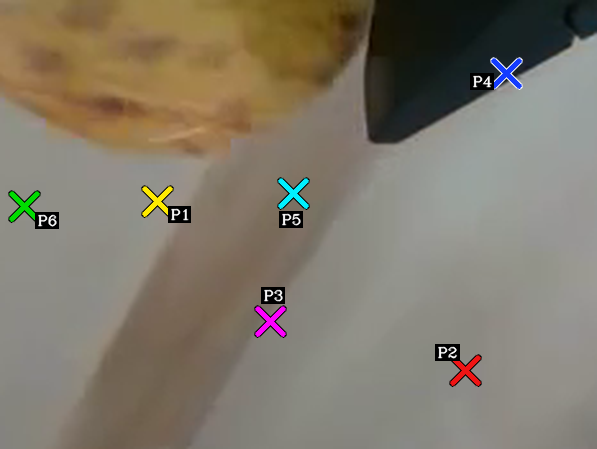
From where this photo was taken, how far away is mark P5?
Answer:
Approximately 15.8 centimetres
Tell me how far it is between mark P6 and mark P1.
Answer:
Approximately 2.6 centimetres
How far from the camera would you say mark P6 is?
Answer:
Approximately 15.5 centimetres
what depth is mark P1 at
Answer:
Approximately 15.6 centimetres
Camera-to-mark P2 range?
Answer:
Approximately 18.5 centimetres
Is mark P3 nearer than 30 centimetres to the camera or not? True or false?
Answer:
True
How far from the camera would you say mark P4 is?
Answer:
Approximately 8.6 centimetres
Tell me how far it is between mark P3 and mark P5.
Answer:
Approximately 3.2 centimetres
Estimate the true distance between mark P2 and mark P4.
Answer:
Approximately 11.1 centimetres
